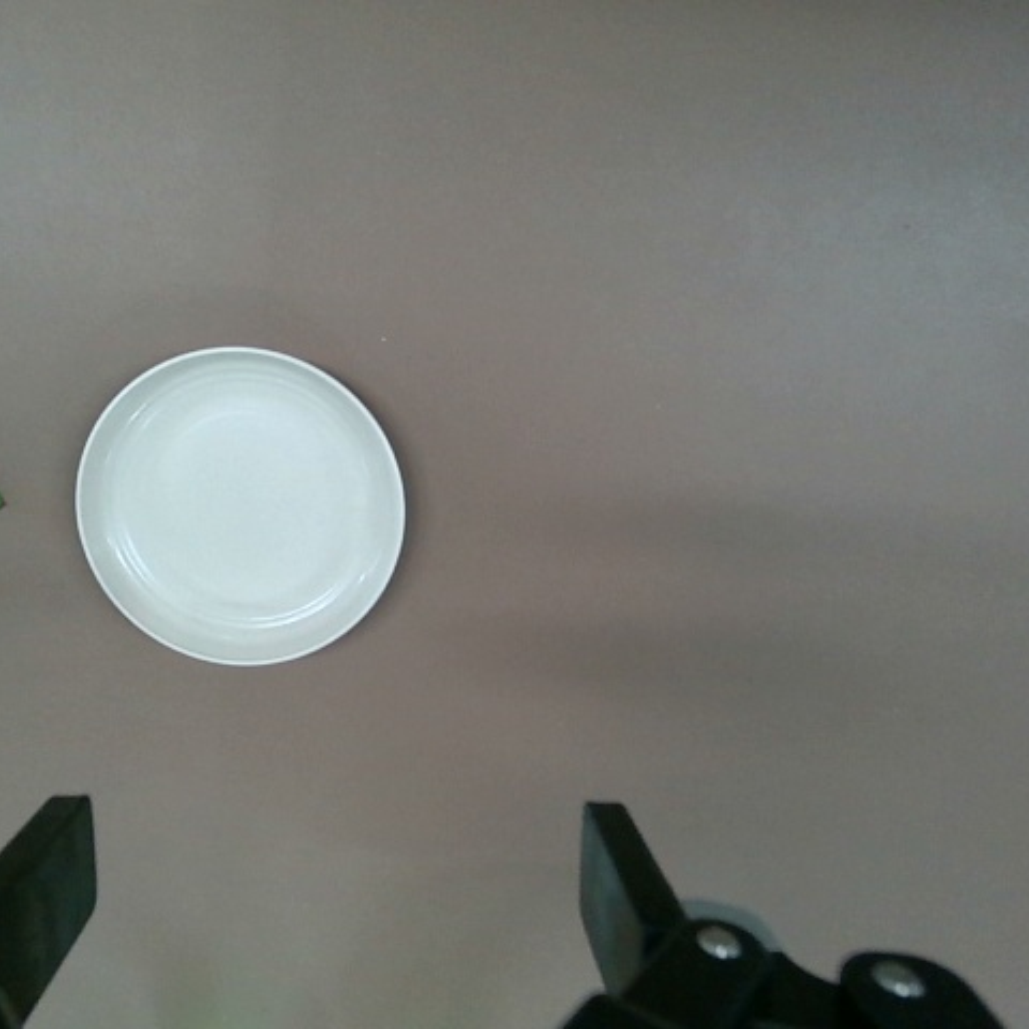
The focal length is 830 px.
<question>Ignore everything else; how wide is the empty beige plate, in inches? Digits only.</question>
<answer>7.9</answer>
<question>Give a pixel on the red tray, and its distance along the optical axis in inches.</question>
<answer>no red tray visible</answer>
